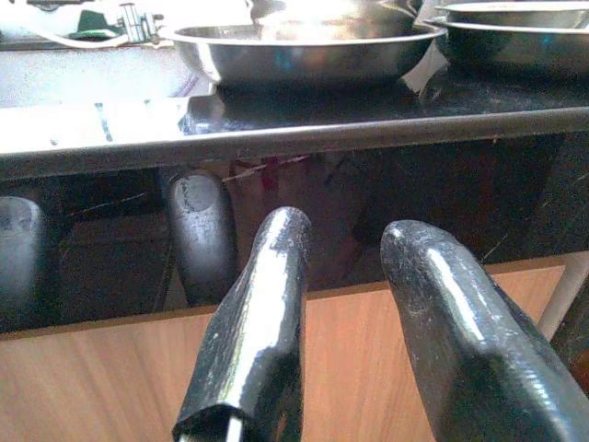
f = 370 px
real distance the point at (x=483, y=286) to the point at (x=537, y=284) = 287mm
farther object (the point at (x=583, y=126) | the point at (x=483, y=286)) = The point at (x=583, y=126)
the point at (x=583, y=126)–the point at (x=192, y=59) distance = 231mm
